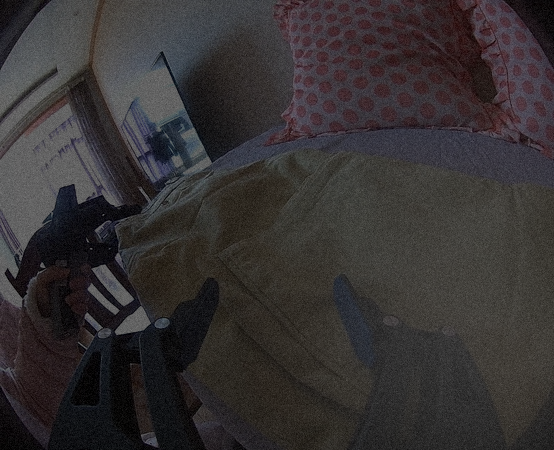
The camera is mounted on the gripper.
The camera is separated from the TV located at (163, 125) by 0.90m.
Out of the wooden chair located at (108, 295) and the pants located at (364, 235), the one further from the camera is the wooden chair.
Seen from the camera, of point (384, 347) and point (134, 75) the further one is point (134, 75).
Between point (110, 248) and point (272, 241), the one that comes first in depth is point (272, 241).
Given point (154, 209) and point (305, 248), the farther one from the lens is point (154, 209).
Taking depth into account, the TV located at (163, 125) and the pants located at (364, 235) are 1.12m apart.
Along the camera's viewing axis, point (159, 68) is 0.61m out.
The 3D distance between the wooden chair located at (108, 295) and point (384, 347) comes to 0.84m.
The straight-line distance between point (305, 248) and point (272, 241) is 0.03m.
